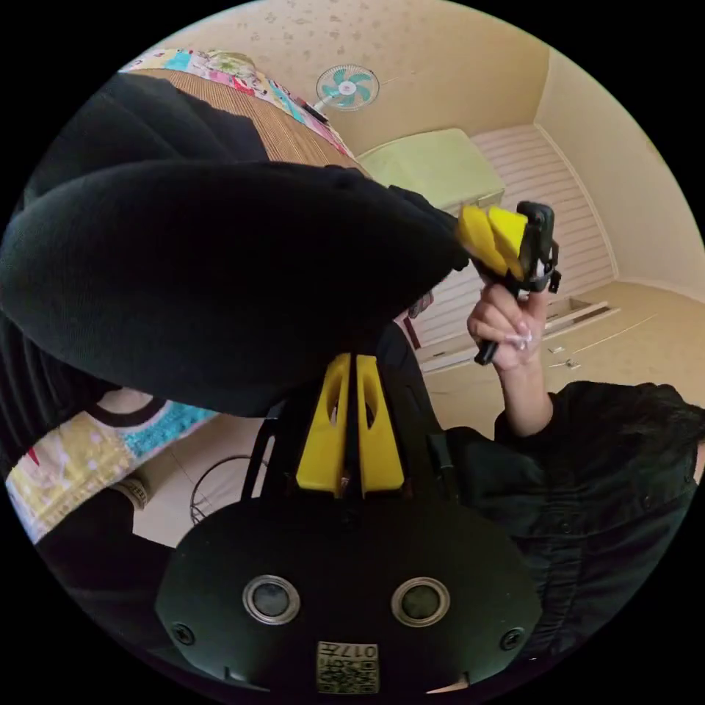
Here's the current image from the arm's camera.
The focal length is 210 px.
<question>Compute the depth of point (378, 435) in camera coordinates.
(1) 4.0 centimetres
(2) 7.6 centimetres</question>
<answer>2</answer>
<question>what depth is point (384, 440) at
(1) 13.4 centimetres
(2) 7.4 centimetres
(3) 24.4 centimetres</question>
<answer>2</answer>
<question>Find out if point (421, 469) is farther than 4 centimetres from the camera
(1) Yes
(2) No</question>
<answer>1</answer>
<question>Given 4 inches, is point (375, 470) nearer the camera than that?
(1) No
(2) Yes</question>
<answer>2</answer>
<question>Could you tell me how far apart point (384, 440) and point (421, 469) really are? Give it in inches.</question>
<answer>0.7 inches</answer>
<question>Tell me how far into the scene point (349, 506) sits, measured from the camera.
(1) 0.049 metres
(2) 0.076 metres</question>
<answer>1</answer>
